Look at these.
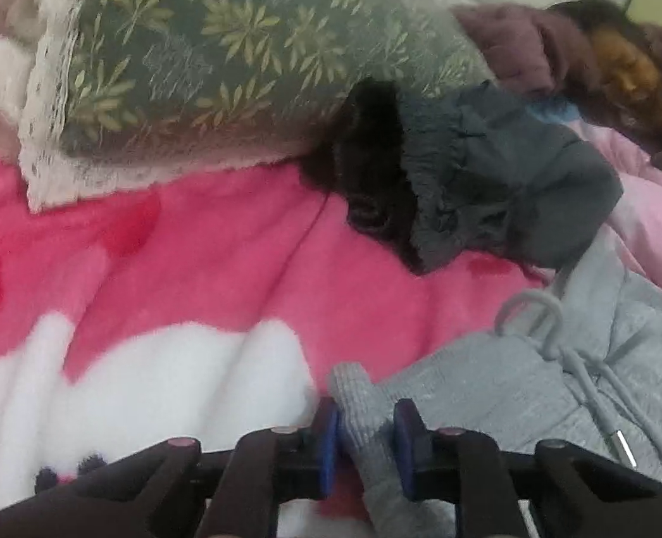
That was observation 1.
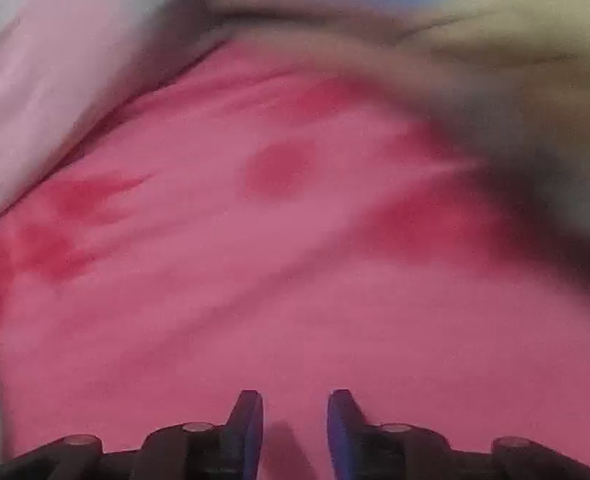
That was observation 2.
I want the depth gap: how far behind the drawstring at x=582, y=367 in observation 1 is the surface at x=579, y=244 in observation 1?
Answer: About 0.136 meters.
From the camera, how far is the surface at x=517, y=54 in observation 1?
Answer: That's 0.562 meters.
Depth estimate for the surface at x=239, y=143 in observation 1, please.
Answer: The camera is 0.281 meters from the surface at x=239, y=143 in observation 1.
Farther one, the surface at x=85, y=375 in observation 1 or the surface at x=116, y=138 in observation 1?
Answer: The surface at x=116, y=138 in observation 1, by depth.
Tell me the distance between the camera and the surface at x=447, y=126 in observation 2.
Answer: 0.242 meters or so.
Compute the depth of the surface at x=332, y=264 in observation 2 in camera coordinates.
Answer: Approximately 0.199 meters.
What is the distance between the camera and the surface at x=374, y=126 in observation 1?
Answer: Somewhere near 0.300 meters.
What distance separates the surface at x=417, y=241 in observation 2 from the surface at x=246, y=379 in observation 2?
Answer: Just about 0.080 meters.
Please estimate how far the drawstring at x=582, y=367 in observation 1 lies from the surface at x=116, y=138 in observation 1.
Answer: Looks like 0.272 meters.
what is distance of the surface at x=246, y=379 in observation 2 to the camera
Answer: I'd estimate 0.173 meters.
